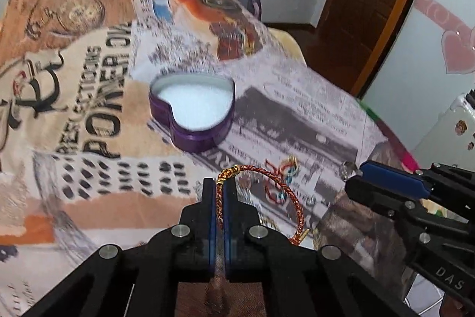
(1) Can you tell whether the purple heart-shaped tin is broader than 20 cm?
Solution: No
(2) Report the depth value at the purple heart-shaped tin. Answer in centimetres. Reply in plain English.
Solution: 25.1 cm.
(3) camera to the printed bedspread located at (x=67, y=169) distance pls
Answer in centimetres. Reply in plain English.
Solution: 16.5 cm, roughly.
